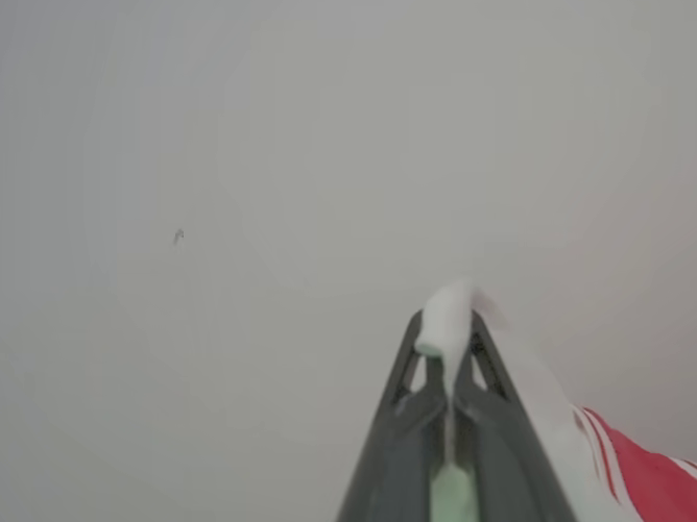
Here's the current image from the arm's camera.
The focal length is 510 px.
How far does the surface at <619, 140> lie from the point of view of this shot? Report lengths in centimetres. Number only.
34.7
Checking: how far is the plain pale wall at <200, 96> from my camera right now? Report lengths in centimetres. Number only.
36.0
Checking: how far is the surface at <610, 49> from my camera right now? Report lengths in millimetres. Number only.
336
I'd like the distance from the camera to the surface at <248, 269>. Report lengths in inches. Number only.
14.8
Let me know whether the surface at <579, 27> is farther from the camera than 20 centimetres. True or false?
true
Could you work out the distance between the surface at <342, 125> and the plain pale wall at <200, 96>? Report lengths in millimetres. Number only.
94
